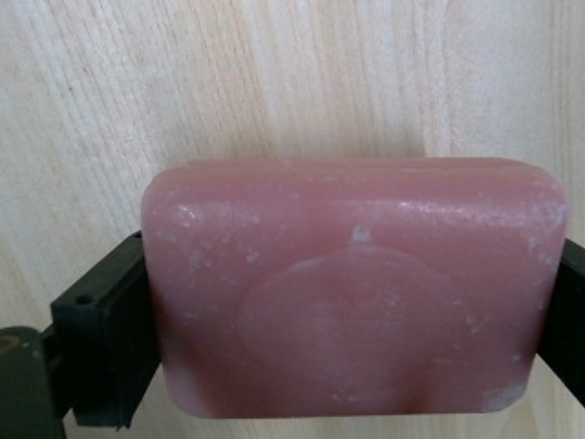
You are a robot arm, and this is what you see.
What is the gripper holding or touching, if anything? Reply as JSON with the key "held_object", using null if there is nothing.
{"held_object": "pink soap bar"}
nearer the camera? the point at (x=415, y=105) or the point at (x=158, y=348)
the point at (x=158, y=348)
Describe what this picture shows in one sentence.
A pink, rounded rectangular bar that looks like soap sits between two black gripper fingers, with a light wood-grain surface behind it.
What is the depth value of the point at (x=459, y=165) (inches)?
2.8in
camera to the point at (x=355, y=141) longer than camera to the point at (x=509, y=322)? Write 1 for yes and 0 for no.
1
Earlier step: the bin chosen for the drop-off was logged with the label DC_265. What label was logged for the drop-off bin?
DC_265
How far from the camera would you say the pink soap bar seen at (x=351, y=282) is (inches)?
2.8in
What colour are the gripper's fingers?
Black
